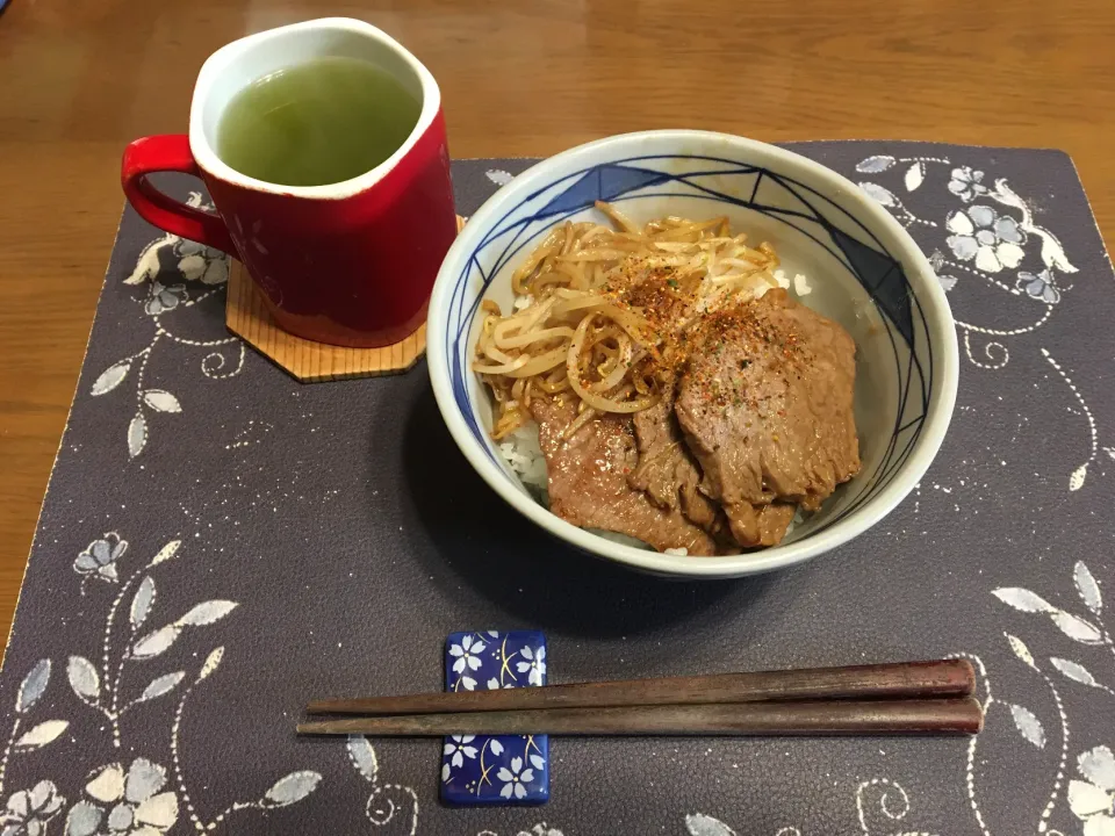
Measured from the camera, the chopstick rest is 11.3 inches away.
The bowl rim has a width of 6.0 inches.
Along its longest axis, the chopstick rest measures 2.1 inches.
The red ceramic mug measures 3.7 inches across.
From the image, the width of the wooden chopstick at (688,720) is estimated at 0.3 inches.
